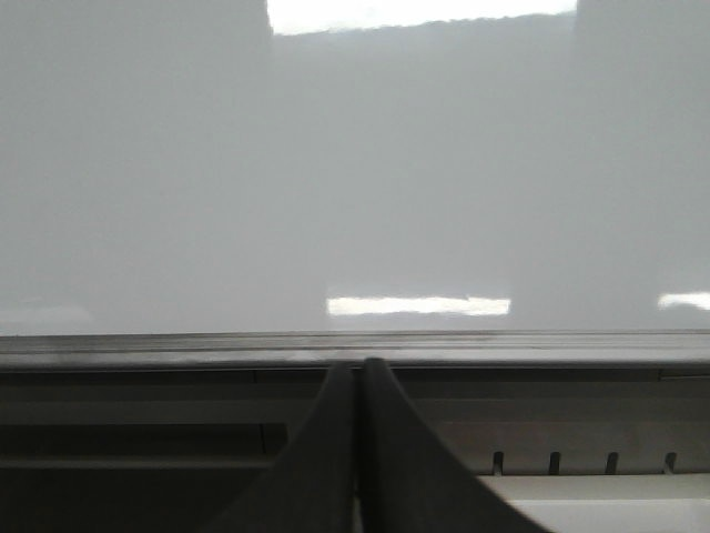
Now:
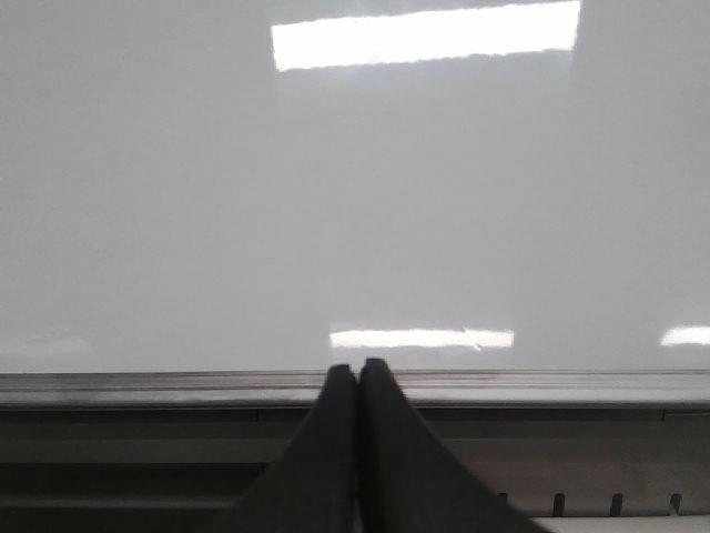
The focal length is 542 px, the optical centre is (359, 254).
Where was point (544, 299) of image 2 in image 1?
[543, 259]
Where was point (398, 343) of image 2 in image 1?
[396, 305]
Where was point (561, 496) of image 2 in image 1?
[557, 455]
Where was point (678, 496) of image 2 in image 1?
[673, 455]
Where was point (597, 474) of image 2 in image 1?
[592, 434]
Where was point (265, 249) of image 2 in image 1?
[260, 209]
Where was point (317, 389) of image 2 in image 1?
[315, 350]
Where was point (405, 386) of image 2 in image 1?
[403, 348]
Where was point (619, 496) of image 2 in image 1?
[614, 455]
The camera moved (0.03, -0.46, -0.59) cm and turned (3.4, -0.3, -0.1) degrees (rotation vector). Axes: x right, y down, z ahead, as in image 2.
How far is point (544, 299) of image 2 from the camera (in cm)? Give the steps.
In image 1: (543, 259)
Lens distortion: small
With the camera's turn undone = (543, 259) rotated by (-3.4, 0.3, 0.1) degrees = (547, 292)
Disparity in y = 292 - 299 = -7 px, too small to triangulate
Estimated depth ≈ 32.2 cm
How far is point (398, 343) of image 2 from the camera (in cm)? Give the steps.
In image 1: (396, 305)
Lens distortion: small
With the camera's turn undone = (396, 305) rotated by (-3.4, 0.3, 0.1) degrees = (399, 338)
Disparity in y = 338 - 343 = -5 px, too small to triangulate
Estimated depth ≈ 32.6 cm
